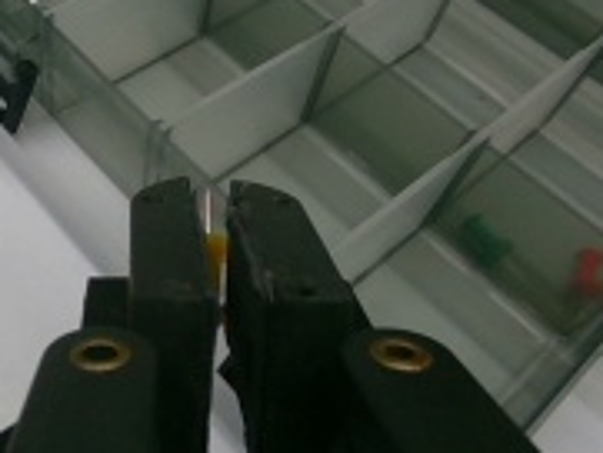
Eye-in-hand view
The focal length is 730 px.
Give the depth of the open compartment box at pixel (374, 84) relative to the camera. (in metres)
0.202m.
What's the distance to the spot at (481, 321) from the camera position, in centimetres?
20.9cm.
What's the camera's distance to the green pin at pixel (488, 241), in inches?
8.2in.
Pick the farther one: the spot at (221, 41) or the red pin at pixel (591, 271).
The spot at (221, 41).
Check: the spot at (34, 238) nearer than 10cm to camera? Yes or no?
No.
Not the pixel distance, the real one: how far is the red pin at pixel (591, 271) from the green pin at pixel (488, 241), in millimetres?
27mm.
